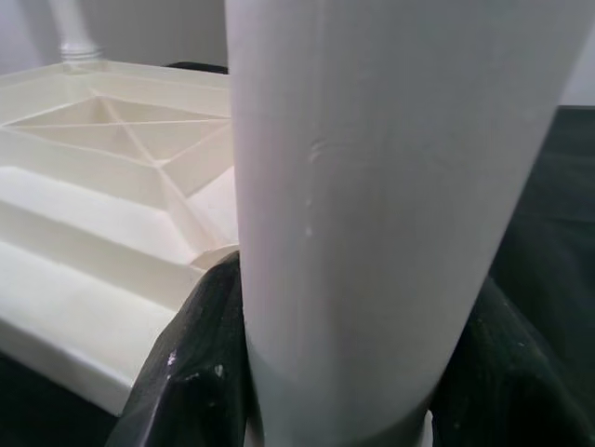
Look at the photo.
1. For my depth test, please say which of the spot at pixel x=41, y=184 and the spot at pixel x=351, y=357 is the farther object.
The spot at pixel x=41, y=184
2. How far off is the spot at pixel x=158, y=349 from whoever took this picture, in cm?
6.0 centimeters
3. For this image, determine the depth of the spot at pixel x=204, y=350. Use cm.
5.6 centimeters
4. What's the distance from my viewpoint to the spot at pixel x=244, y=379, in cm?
6.2 centimeters
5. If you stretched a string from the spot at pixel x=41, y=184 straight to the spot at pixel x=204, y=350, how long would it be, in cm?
25.7 centimeters
